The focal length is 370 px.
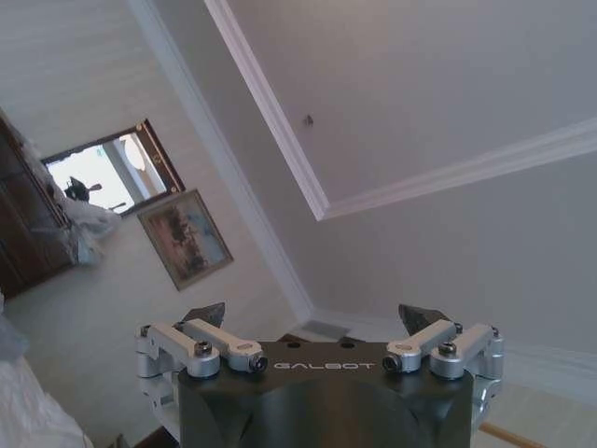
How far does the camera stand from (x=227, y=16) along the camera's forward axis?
9.243ft

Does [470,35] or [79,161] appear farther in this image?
[79,161]

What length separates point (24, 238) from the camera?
8.300ft

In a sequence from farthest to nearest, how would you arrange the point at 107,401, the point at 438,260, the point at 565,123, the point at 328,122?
1. the point at 107,401
2. the point at 328,122
3. the point at 438,260
4. the point at 565,123

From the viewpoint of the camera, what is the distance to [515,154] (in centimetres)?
161.9

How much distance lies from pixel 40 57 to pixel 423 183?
332.7 centimetres

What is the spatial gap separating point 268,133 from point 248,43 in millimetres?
693

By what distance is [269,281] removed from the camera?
3.800 m

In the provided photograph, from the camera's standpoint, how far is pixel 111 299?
3.152 metres

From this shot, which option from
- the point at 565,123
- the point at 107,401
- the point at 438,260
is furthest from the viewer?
the point at 107,401

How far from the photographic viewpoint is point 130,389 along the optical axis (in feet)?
10.254

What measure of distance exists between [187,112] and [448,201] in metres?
2.726

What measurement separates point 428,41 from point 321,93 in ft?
2.862

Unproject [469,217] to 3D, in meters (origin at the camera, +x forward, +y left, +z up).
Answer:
(1.855, -0.891, 0.041)

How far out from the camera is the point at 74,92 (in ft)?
10.505

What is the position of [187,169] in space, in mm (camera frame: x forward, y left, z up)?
(3568, 1044, 553)

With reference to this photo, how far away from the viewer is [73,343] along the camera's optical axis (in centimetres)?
299.4

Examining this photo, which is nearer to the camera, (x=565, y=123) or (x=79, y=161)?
(x=565, y=123)

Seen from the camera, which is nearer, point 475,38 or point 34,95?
point 475,38

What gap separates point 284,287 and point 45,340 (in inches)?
84.31

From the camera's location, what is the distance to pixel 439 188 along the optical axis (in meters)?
1.914

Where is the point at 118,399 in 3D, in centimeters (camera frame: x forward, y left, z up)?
(308.1, 150.6, -148.4)

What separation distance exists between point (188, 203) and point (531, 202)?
2830 mm
